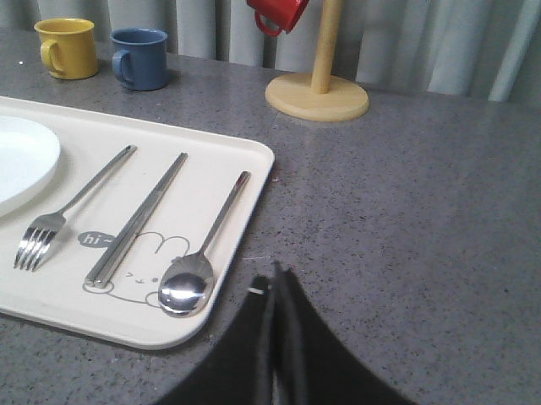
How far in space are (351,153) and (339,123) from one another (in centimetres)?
7.4

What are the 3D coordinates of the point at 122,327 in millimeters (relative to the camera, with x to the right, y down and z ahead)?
(-94, 88, 272)

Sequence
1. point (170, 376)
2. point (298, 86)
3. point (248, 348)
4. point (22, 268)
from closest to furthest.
point (248, 348), point (170, 376), point (22, 268), point (298, 86)

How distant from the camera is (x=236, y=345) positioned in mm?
79

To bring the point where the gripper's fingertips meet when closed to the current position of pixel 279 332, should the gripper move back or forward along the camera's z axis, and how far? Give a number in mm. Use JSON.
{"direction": "back", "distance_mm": 27}

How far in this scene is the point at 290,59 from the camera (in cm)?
69.3

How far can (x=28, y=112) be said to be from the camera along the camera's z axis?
0.496m

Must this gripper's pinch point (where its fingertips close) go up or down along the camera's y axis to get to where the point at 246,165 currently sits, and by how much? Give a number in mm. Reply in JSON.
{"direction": "up", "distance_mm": 61}

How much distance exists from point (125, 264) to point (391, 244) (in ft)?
0.717

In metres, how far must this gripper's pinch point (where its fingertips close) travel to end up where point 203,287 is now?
0.184

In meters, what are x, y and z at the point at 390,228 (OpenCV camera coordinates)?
(0.111, 0.032, 0.376)

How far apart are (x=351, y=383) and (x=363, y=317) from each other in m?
0.242

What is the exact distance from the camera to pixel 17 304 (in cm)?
28.2

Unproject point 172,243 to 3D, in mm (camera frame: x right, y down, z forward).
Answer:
(-78, 41, 340)

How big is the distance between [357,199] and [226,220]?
0.433 ft

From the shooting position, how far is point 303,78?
0.631m

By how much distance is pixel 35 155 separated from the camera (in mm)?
412

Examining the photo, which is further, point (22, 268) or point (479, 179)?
point (479, 179)

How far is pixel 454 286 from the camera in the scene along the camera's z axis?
32.4cm

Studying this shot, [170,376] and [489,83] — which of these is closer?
[170,376]

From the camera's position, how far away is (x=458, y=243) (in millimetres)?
365

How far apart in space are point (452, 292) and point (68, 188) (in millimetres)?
341

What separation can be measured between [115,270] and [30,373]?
0.086m

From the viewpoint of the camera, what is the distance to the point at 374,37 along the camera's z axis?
0.641 metres

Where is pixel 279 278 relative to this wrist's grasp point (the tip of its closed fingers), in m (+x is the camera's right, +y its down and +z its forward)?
(0.000, -0.009, -0.005)

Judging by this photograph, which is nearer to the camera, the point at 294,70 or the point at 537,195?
the point at 537,195

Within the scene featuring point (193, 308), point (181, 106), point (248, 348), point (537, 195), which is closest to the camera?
point (248, 348)
